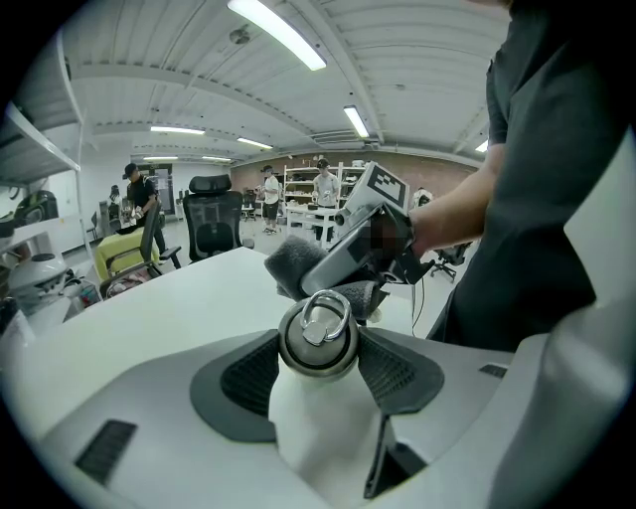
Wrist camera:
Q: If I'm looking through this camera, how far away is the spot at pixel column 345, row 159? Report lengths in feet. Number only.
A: 13.4
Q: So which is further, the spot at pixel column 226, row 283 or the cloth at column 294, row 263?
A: spot at pixel column 226, row 283
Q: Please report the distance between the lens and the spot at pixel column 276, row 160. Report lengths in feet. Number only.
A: 15.2
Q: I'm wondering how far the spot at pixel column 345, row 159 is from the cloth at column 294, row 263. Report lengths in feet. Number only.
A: 16.5
